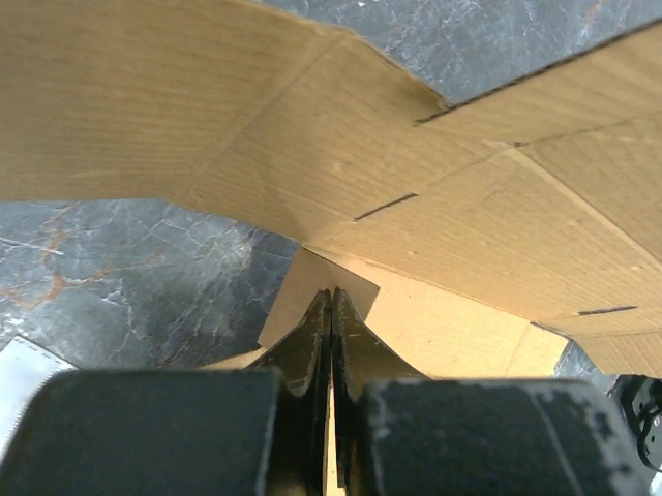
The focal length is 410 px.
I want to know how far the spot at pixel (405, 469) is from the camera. The spot at pixel (405, 469) sits about 0.030 m away.
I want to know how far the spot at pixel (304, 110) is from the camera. The spot at pixel (304, 110) sits about 0.086 m away.
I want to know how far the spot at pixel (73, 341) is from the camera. The spot at pixel (73, 341) sits about 0.151 m away.
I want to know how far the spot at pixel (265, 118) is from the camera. The spot at pixel (265, 118) sits about 0.089 m away.
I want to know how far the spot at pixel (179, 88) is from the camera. The spot at pixel (179, 88) sits about 0.074 m away.
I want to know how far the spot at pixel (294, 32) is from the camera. The spot at pixel (294, 32) sits about 0.066 m away.
